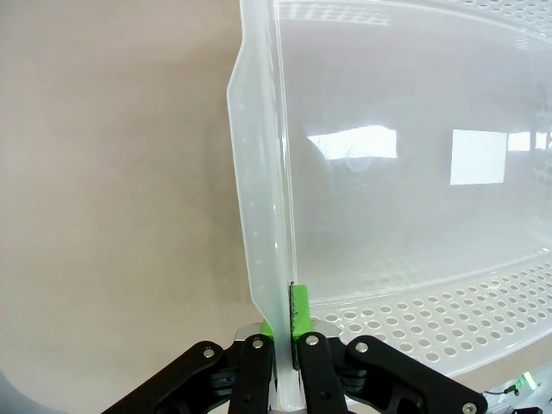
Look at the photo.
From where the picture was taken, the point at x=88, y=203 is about 0.18m away.
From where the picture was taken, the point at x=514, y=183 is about 0.20m away.
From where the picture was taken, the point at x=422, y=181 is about 0.19m away.
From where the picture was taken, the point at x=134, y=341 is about 0.21m away.
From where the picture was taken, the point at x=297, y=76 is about 0.17m away.
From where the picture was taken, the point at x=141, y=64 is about 0.15m away.
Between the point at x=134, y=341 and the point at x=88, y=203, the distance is 0.11m.
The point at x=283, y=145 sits 0.18m from the camera.
